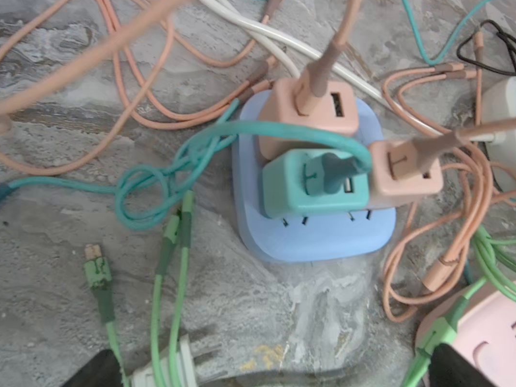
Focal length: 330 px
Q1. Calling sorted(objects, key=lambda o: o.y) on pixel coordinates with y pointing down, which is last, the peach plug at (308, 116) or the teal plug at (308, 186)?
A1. the teal plug

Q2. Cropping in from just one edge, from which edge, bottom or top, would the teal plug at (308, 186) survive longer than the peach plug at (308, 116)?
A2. top

